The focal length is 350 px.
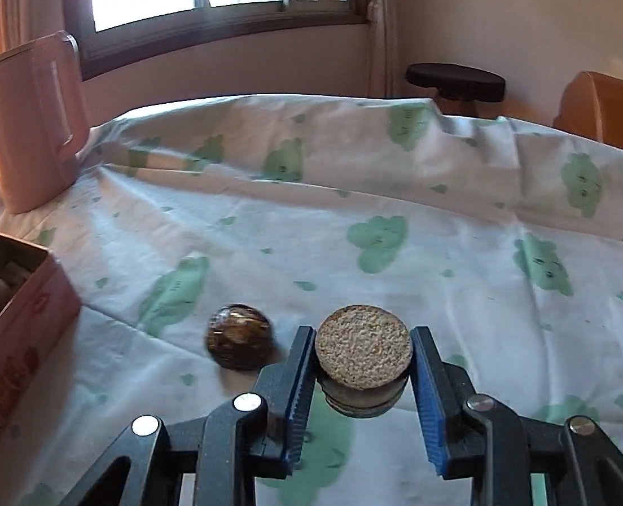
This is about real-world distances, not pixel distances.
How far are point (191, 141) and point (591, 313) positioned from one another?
41.2cm

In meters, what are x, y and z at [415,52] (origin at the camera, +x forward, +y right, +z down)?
(2.048, 0.686, -1.411)

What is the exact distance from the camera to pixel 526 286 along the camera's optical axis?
0.641 feet

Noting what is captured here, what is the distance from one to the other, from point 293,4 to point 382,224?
176.8 cm

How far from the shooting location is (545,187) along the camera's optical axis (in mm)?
247

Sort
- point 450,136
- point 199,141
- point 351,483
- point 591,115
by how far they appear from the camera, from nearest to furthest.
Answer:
1. point 351,483
2. point 450,136
3. point 199,141
4. point 591,115

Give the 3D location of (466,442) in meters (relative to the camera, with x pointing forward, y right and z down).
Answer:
(0.065, 0.034, 0.044)

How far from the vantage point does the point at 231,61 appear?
4.331 ft

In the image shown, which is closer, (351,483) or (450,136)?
(351,483)

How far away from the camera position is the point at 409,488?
11.7cm

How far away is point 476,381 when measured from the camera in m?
0.153

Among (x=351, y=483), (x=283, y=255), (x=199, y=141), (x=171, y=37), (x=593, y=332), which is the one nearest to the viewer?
(x=351, y=483)

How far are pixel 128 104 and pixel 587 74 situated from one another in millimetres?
1748

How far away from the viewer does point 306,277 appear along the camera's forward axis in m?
0.224

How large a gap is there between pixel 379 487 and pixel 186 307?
0.501 feet

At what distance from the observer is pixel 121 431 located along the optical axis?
0.145m

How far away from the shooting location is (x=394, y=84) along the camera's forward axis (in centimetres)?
208.6

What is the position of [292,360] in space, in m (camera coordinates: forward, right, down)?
(0.099, -0.006, 0.032)

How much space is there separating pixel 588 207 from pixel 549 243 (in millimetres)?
65

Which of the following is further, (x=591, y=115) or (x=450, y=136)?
(x=591, y=115)

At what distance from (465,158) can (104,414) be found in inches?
12.77

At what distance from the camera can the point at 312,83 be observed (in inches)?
69.10

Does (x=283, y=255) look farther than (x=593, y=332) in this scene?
Yes
